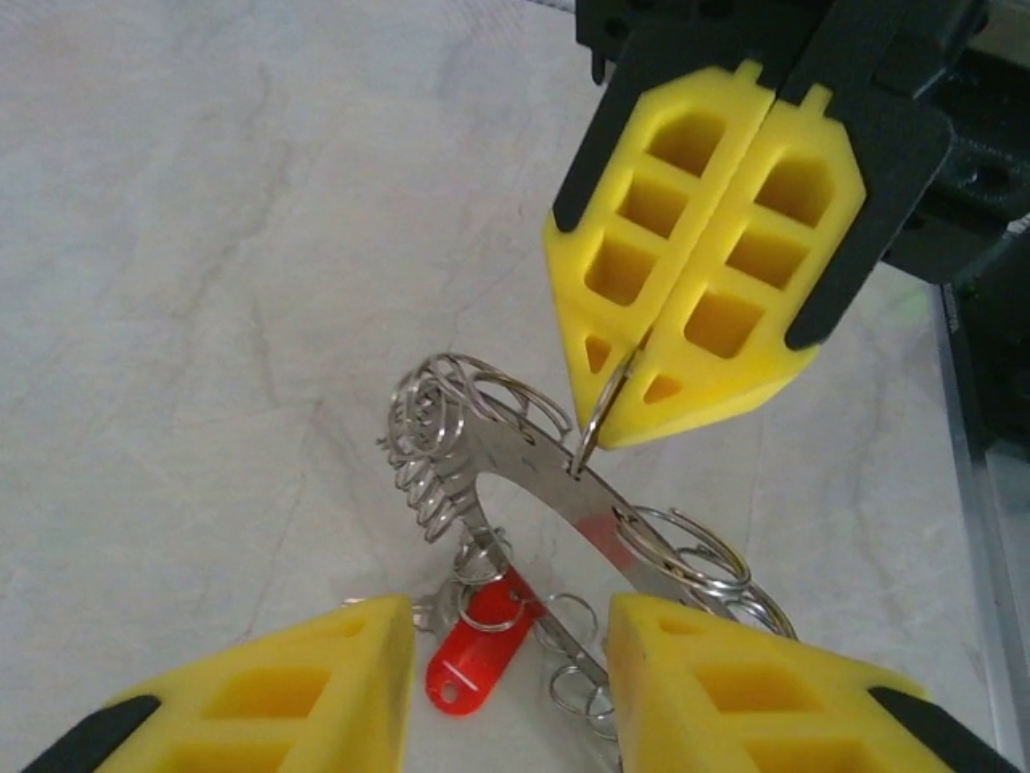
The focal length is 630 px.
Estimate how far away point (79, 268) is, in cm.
29.7
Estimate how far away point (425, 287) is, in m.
0.321
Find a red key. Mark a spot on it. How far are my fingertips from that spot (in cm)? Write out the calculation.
Where the fingertips would meet: at (511, 627), depth ≈ 9.3 cm
Red key: at (470, 661), depth ≈ 20.2 cm
Forward = object depth − fingertip depth = 20.2 − 9.3 = 10.9 cm
Right of the fingertips ≈ -1.2 cm
Down from the fingertips ≈ 5.2 cm
Distance = √(forward² + right² + down²) = √(10.9² + (-1.2)² + 5.2²) = 12.1 cm
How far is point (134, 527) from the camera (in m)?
0.224
